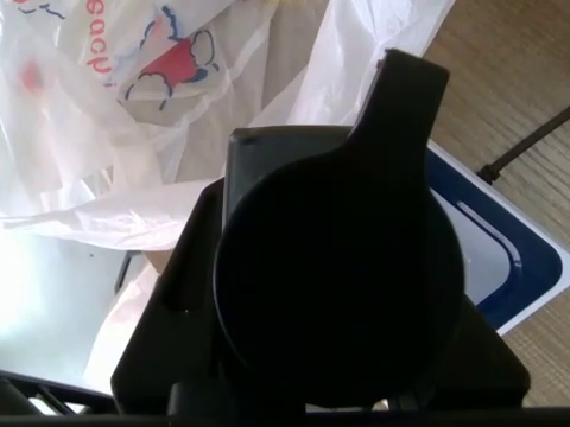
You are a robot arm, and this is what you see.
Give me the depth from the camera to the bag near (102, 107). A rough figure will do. 26 cm
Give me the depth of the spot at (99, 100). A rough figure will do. 25 cm
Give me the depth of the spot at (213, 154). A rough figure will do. 27 cm
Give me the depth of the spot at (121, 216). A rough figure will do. 20 cm
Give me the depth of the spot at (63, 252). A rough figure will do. 134 cm
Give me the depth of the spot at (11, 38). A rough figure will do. 19 cm
